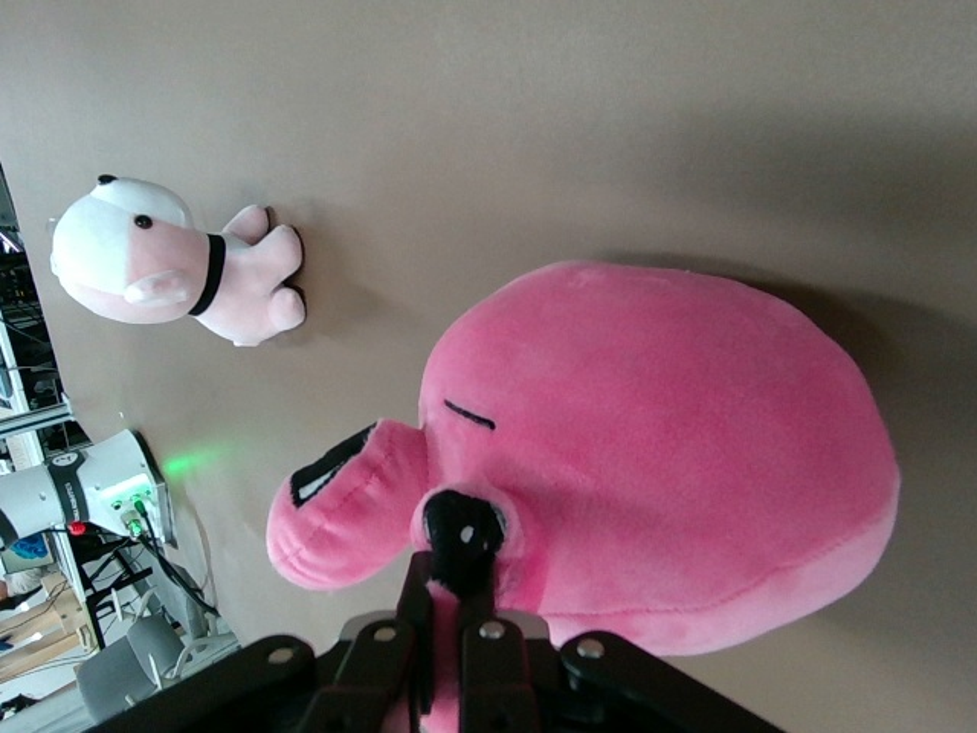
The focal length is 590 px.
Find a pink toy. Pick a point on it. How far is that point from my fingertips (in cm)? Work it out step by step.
Where the fingertips would meet: at (453, 584), depth ≈ 16.4 cm
Pink toy: at (677, 449), depth ≈ 17.4 cm
Ahead = object depth - fingertip depth = 17.4 - 16.4 = 1.0 cm
Right of the fingertips ≈ 6.5 cm
Down from the fingertips ≈ -3.6 cm
Distance = √(ahead² + right² + down²) = √(1.0² + 6.5² + (-3.6)²) = 7.5 cm
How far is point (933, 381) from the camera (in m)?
0.224
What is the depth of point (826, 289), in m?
0.241
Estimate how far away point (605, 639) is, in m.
0.111
